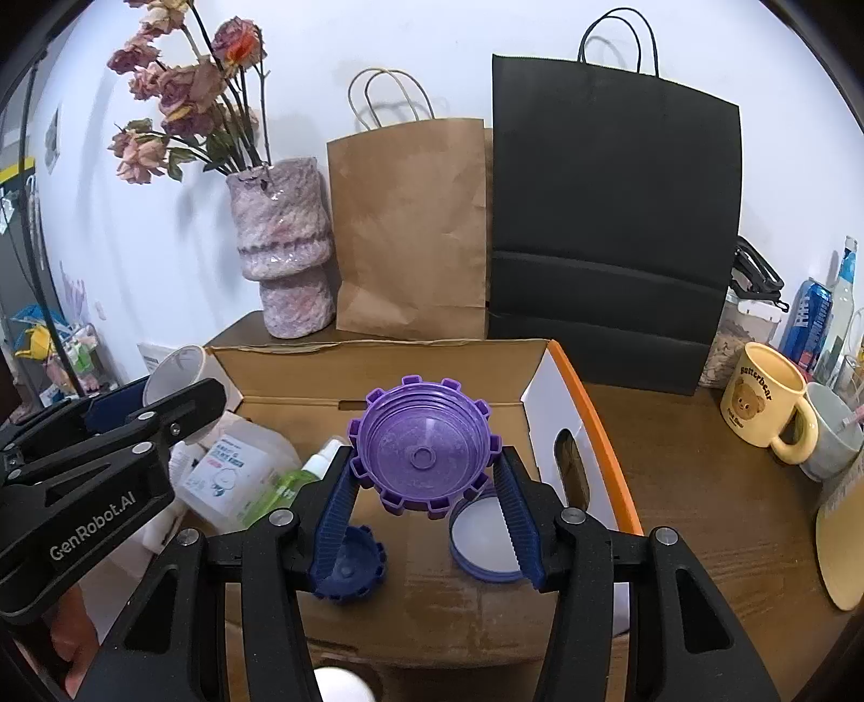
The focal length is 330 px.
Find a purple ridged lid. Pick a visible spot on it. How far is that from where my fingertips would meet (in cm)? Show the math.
Where the fingertips would meet: pixel (430, 457), depth ≈ 12.9 cm
Purple ridged lid: pixel (424, 444), depth ≈ 11.6 cm
Forward = object depth − fingertip depth = 11.6 − 12.9 = -1.3 cm
Right of the fingertips ≈ -0.2 cm
Down from the fingertips ≈ -0.8 cm
Total distance = √(forward² + right² + down²) = √((-1.3)² + (-0.2)² + (-0.8)²) = 1.5 cm
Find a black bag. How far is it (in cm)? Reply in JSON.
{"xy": [616, 203], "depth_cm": 23.1}
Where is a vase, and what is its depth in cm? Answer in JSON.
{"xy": [277, 206], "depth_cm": 32.5}
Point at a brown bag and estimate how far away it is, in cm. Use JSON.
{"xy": [406, 186], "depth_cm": 32.5}
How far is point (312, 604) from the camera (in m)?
0.151
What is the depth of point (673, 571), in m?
0.047
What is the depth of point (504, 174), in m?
0.252
